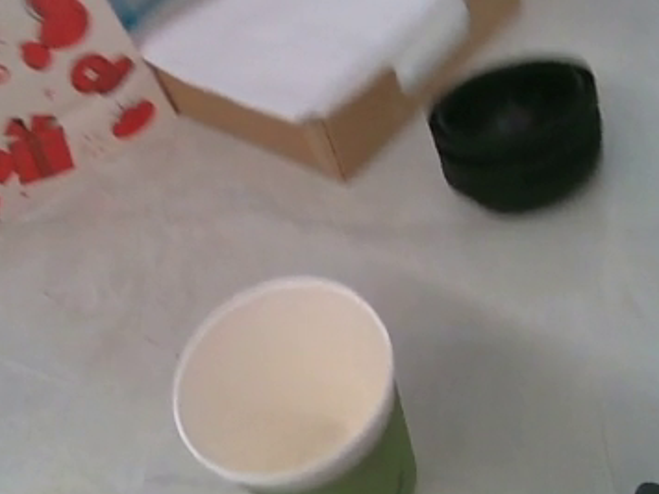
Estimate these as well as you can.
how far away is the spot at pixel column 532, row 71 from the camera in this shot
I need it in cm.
43.6 cm

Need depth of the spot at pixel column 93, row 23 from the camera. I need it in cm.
53.0 cm

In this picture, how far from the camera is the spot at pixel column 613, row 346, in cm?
36.4 cm

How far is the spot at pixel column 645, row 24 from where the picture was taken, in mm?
511 mm

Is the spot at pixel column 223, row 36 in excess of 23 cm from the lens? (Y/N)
Y

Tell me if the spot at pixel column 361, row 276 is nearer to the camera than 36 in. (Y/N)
Y

